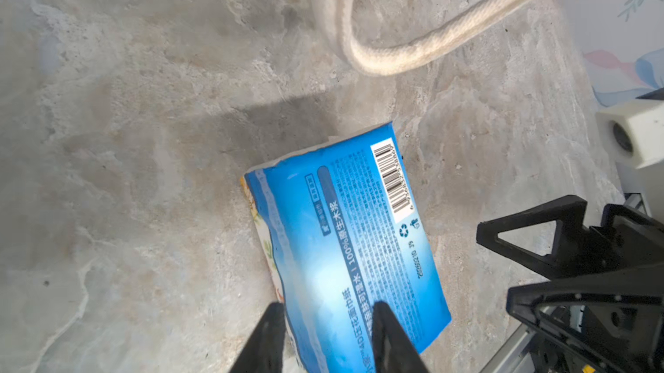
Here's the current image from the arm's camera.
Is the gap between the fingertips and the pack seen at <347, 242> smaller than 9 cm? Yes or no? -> yes
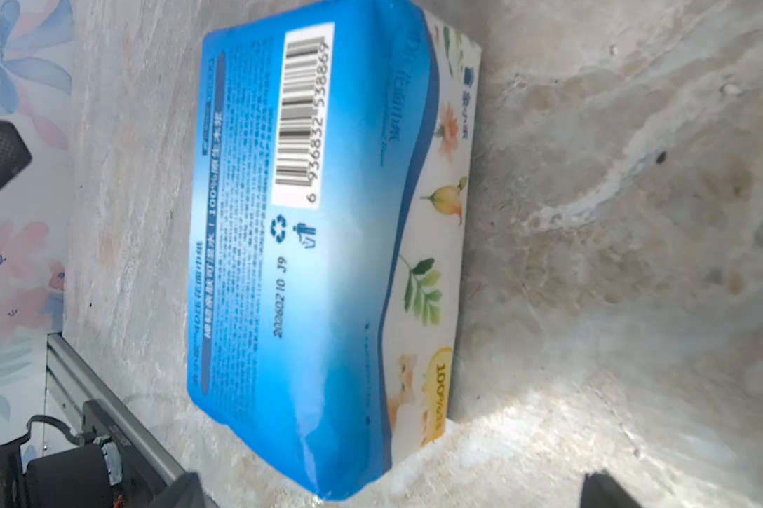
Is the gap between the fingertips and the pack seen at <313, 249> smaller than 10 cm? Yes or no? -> yes
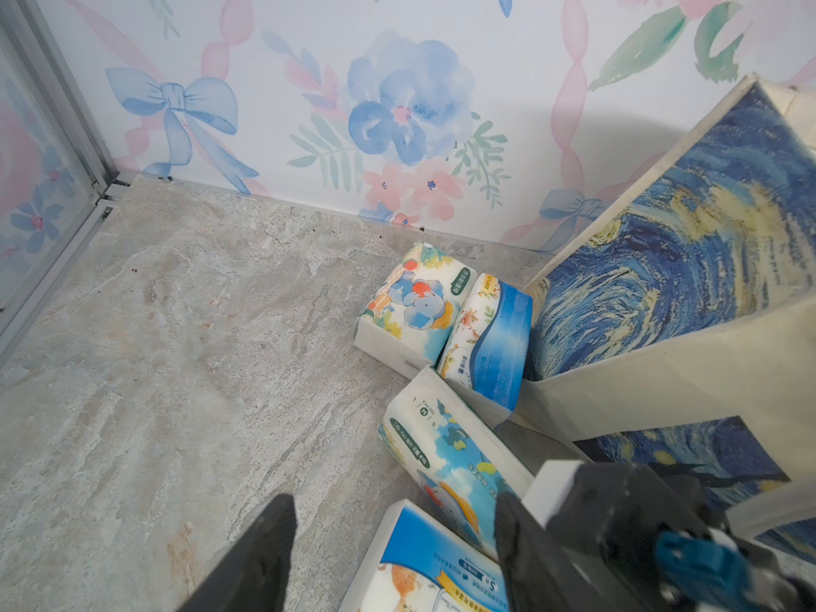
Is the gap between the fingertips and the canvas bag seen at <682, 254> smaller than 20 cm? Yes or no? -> no
